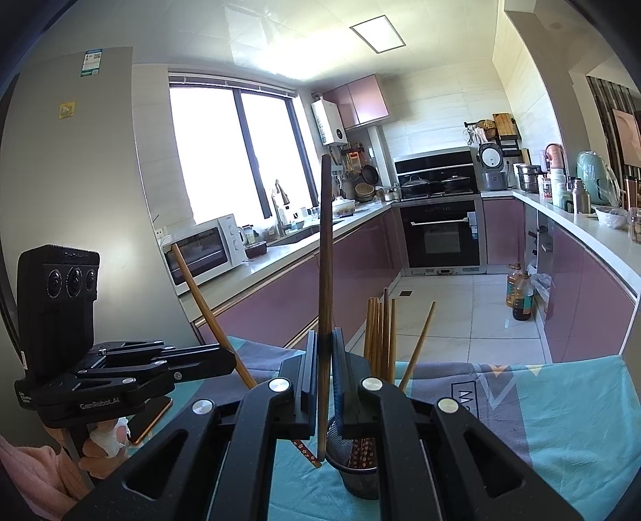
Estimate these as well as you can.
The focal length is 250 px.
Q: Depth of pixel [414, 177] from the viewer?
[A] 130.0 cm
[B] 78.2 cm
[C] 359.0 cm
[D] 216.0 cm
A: [D] 216.0 cm
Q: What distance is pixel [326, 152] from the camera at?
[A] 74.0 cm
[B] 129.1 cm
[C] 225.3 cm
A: [C] 225.3 cm
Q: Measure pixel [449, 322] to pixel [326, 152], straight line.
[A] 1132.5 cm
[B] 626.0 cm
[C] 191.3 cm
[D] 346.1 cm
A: [C] 191.3 cm
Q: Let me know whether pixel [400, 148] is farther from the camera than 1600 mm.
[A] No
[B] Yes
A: [B] Yes
